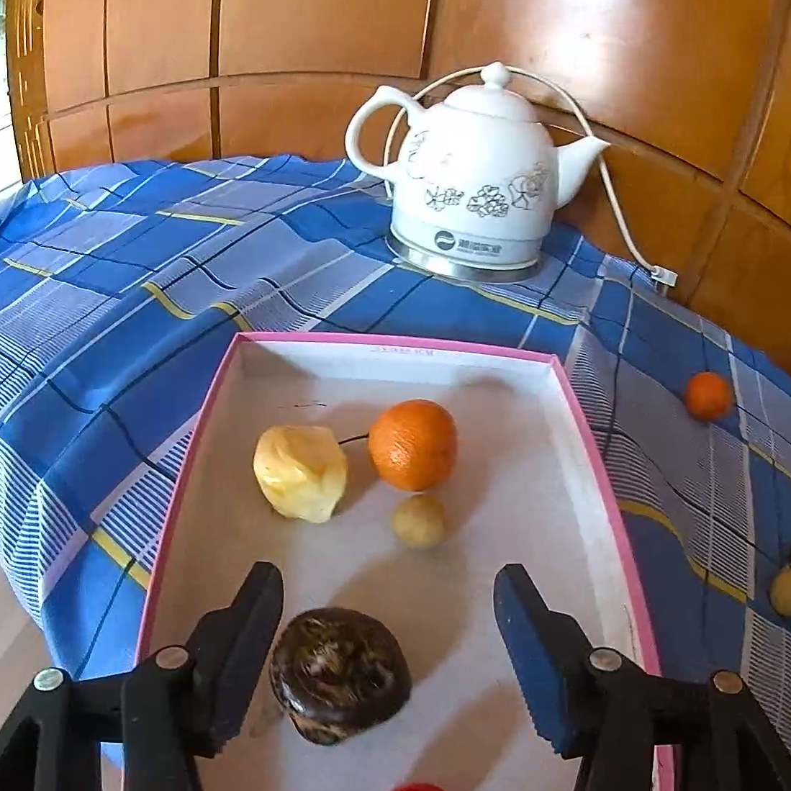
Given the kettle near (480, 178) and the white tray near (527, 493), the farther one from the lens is the kettle.
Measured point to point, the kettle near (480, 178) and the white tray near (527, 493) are 10 inches apart.
